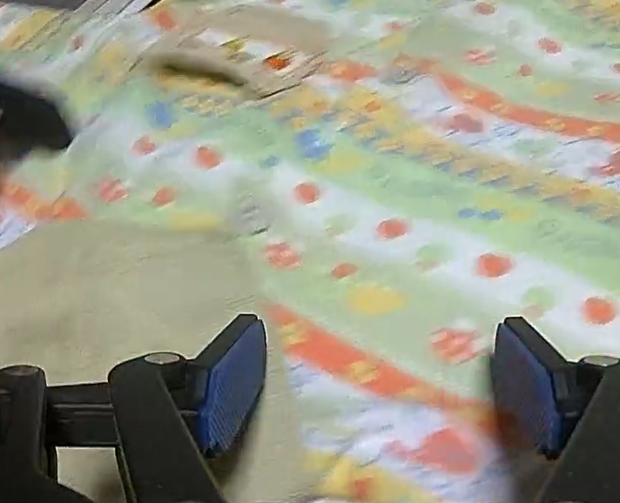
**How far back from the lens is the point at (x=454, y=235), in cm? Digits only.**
19.1

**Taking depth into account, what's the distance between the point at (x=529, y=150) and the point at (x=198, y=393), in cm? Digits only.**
15.7

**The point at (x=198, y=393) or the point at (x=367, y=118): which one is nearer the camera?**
point at (x=198, y=393)

